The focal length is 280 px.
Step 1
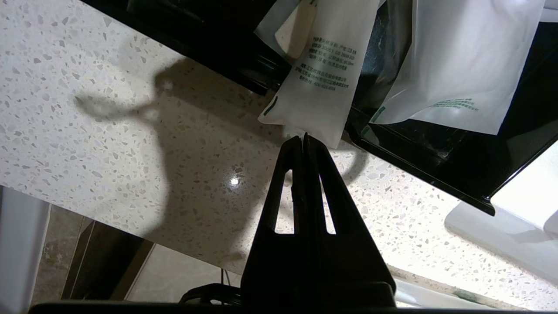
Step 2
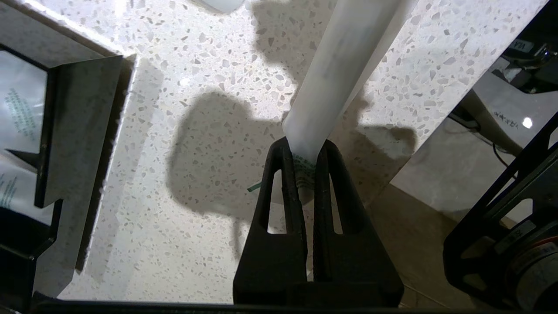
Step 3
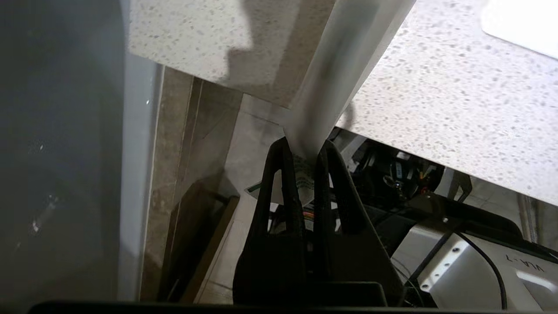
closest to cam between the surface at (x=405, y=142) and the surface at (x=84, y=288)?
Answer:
the surface at (x=405, y=142)
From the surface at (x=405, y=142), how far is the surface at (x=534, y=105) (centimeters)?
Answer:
11.9 cm
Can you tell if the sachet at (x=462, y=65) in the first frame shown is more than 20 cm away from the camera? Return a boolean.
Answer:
false
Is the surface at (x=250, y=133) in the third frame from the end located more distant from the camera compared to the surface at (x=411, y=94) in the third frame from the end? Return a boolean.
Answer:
true
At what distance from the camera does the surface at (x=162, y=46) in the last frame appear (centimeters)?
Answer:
29.7 cm
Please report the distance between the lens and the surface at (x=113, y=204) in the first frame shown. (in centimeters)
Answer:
21.4 cm
